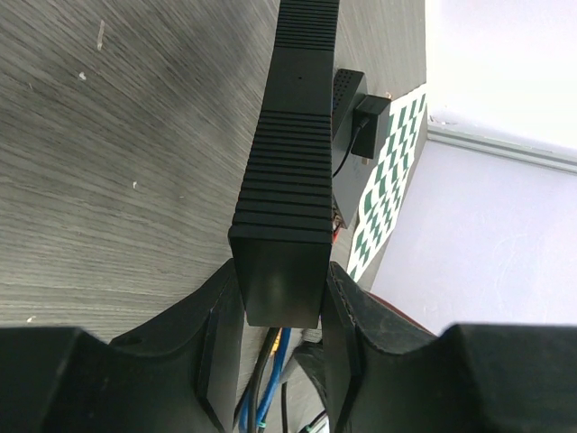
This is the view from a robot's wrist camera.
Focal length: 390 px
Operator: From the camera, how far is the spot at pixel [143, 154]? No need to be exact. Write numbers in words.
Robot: Nineteen centimetres.
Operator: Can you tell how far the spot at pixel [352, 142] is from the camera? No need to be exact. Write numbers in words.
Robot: Thirty-six centimetres.
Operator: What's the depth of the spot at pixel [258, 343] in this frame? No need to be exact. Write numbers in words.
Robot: Thirty-six centimetres.
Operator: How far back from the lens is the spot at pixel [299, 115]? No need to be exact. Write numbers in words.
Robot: Fourteen centimetres.
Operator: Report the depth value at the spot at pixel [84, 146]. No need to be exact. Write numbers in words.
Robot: Sixteen centimetres.
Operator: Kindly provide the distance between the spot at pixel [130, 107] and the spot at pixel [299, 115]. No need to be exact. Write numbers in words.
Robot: Eight centimetres.
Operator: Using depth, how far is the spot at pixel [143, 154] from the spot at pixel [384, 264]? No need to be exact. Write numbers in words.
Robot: Eighty-three centimetres.
